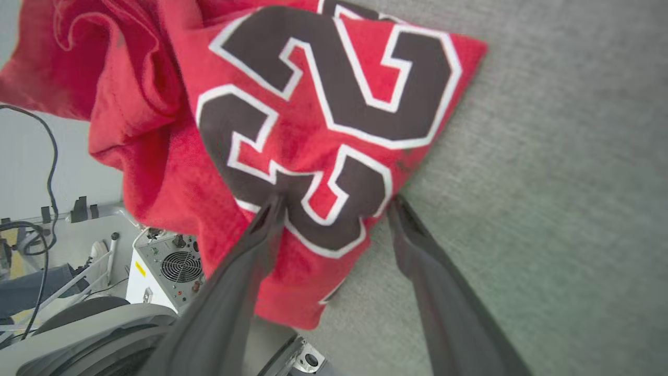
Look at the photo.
**Please identify which of the surface at (274,172) and the surface at (431,292) is nearest the camera.
A. the surface at (431,292)
B. the surface at (274,172)**
A

**camera to the surface at (542,201) distance pls
A. 5.1 inches
B. 2.2 inches
C. 3.4 inches**
C

**What's the depth of the garment at (313,114) in this frame?
A. 2.5 inches
B. 5.9 inches
C. 3.8 inches
D. 9.2 inches**
C

**Need to know the nearer one: the surface at (288,216) or the surface at (388,298).
A. the surface at (288,216)
B. the surface at (388,298)**
A

**The garment at (313,114) from the surface at (288,216), distance?
A. 12.0 inches
B. 3.2 inches
C. 6.2 inches
D. 1.7 inches**
D

